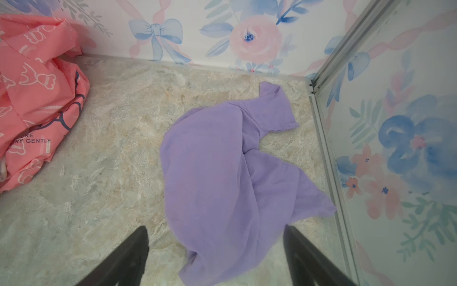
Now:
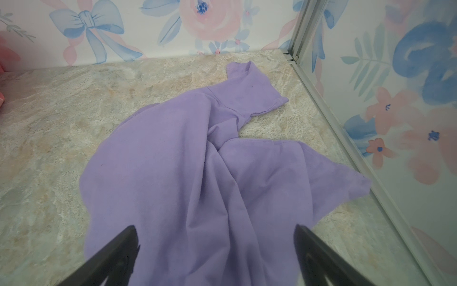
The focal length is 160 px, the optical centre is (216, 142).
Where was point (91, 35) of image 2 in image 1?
[155, 40]
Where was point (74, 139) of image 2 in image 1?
[142, 129]
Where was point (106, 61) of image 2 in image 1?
[161, 59]
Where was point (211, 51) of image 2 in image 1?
[246, 69]
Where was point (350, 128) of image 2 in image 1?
[340, 163]
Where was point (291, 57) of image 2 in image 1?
[312, 89]
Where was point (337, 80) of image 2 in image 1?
[342, 124]
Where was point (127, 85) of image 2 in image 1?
[179, 90]
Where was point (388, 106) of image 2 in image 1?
[367, 159]
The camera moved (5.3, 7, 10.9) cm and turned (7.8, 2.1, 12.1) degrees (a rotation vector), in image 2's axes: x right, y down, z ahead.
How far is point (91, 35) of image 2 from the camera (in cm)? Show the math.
In image 1: (155, 40)
Lens distortion: small, but non-square pixels can throw off triangulation
Depth by eye ≈ 37.3 cm
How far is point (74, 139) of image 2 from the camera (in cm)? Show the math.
In image 1: (142, 129)
Lens distortion: small
Corrected for the turn = (142, 129) rotated by (-7.8, -2.1, -12.1) degrees = (136, 167)
Shift in x = 136 − 74 = 62 px
Pixels from centre = 136 − 216 = -80 px
Depth = (focal length × move right − pixels from centre × move ahead) / shift = (160 × 5.3 − (-80) × 10.9) / 62 = (848 − (-872)) / 62 = 1720 / 62 = 27.7 cm
